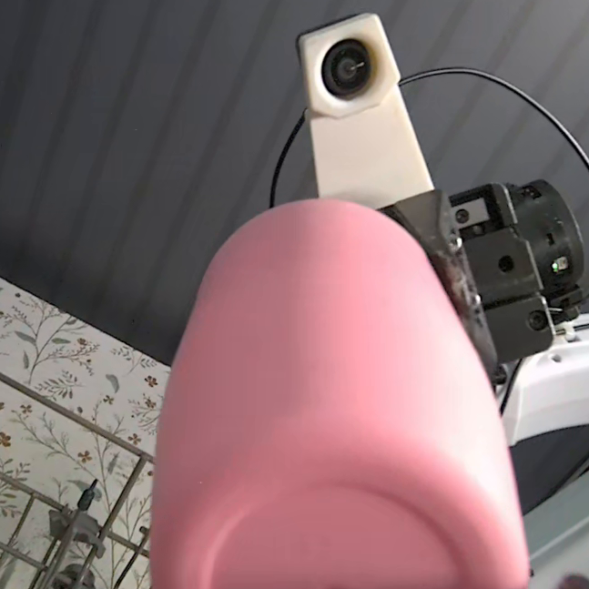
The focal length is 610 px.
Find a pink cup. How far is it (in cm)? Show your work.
Location: (338, 522)
Endpoints: (157, 464), (513, 480)
Apparent size = √((513 − 157)² + (480 − 464)²) = 356 px
True size ≈ 5.6 cm
Depth = focal length × true size / apparent size = 610 × 5.6 / 356 = 9.6 cm
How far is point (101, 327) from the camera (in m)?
0.824
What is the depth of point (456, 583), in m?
0.093
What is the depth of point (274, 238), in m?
0.152
